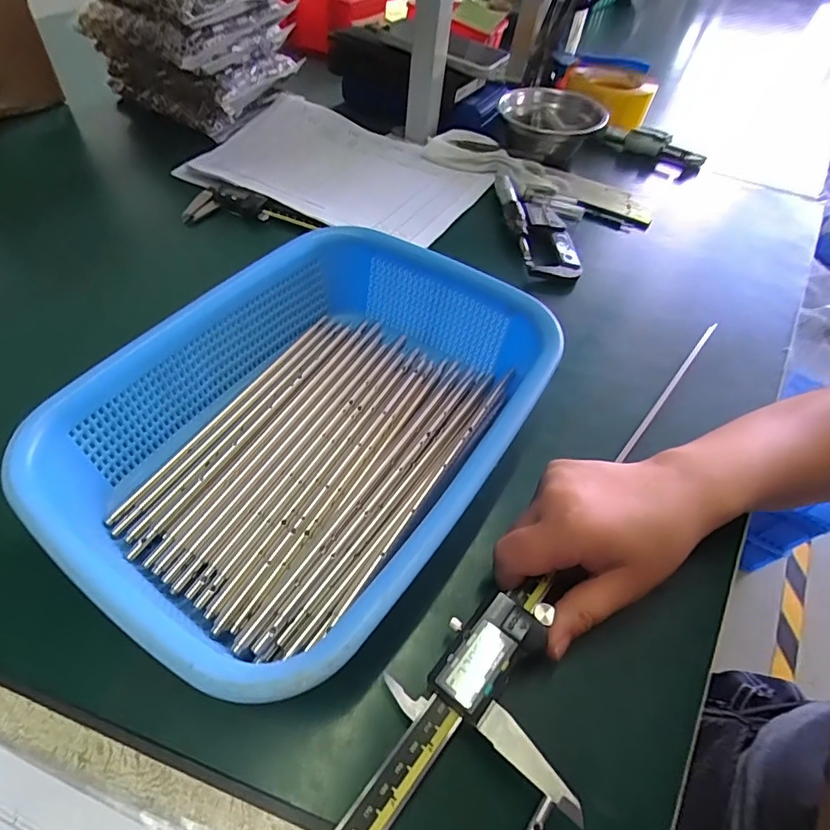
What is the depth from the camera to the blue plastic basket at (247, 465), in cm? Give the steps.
Edges: (124, 634), (485, 272)
Physical span across the line of sight ≈ 31.6 cm
Span in pixels = √((485 − 124)² + (634 − 272)²) = 511 px
Focal length ≈ 480 px
Depth = focal length × physical span ÷ span in pixels = 480 × 31.6 ÷ 511 = 29.7 cm
